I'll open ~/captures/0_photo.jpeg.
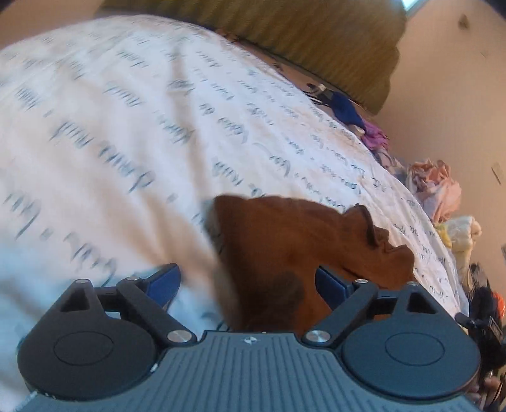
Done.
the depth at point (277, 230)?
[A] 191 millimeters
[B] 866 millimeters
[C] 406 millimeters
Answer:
A
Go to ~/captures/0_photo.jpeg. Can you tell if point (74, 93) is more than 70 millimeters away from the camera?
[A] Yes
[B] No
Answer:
A
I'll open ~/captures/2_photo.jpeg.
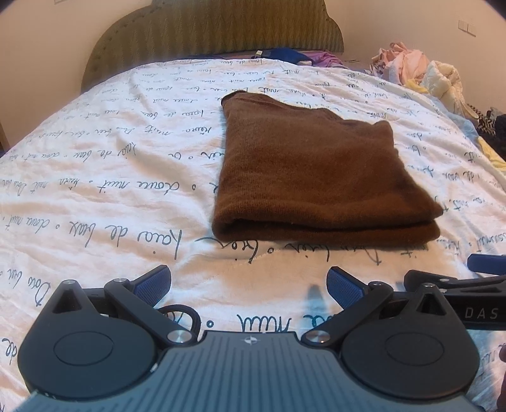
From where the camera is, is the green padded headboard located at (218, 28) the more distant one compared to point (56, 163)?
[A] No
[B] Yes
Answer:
B
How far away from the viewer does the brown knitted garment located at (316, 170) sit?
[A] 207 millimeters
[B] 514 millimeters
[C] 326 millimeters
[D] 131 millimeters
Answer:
A
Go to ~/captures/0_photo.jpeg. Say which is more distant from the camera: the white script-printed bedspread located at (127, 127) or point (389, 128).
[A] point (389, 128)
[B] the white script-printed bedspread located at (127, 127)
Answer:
A
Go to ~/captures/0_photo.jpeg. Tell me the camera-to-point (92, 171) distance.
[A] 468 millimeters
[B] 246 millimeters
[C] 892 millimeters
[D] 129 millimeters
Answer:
D
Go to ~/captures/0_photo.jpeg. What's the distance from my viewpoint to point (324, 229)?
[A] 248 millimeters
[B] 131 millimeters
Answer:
A
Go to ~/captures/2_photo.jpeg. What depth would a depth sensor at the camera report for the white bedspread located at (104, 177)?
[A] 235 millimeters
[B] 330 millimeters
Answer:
A
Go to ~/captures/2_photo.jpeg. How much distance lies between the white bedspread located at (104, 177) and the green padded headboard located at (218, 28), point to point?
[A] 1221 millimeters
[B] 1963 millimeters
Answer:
A
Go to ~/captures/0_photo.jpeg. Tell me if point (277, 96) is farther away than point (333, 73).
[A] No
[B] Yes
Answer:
A
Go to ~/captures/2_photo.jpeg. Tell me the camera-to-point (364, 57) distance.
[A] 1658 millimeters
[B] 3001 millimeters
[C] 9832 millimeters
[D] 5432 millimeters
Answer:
A
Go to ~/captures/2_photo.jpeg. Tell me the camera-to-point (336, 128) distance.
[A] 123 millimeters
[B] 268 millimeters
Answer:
B
